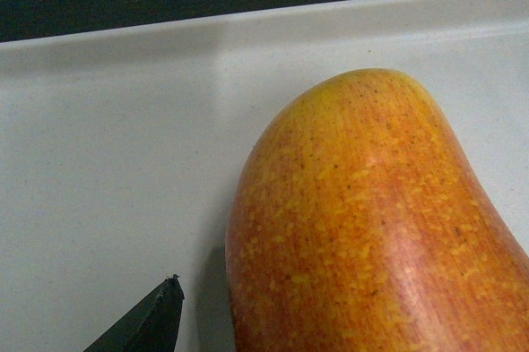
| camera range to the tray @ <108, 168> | 121 mm |
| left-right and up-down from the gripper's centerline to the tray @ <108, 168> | left by 72 mm, up by 21 mm |
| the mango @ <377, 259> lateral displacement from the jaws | right by 4 mm |
